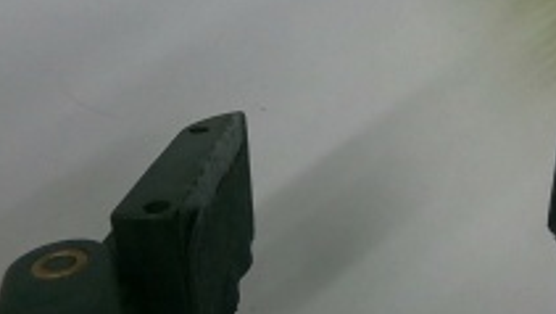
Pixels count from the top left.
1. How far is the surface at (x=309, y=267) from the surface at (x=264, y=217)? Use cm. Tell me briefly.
roughly 1.7 centimetres
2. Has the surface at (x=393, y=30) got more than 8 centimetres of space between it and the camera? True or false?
True
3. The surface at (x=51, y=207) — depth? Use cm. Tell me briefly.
About 14.6 centimetres.
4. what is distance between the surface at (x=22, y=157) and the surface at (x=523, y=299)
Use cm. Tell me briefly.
Around 13.2 centimetres.
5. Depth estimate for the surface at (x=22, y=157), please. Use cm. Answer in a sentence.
It's 14.8 centimetres away.
